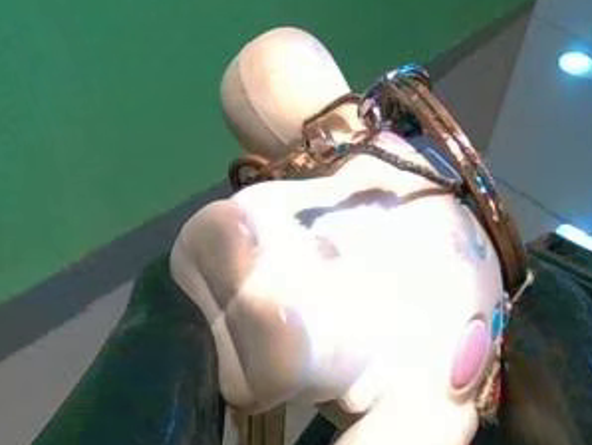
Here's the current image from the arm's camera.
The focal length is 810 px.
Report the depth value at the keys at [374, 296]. 0.080 m or so.
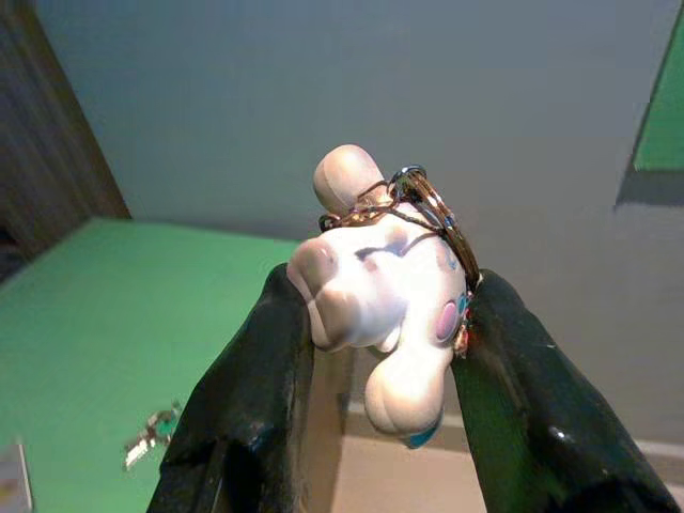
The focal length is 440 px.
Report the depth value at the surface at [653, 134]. 0.426 m or so.
